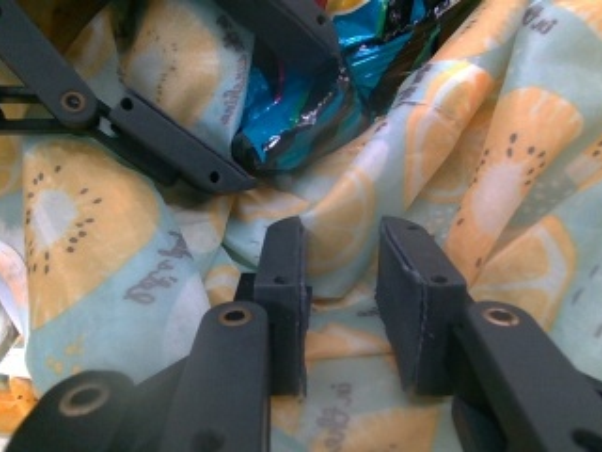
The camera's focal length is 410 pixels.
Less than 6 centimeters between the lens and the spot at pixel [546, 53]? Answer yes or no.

No

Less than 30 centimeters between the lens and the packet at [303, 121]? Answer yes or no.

Yes

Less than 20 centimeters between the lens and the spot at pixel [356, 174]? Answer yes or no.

Yes

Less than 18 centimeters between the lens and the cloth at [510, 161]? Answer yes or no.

Yes

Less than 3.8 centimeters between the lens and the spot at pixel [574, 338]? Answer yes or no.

No

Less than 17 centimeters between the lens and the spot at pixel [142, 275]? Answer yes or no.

Yes

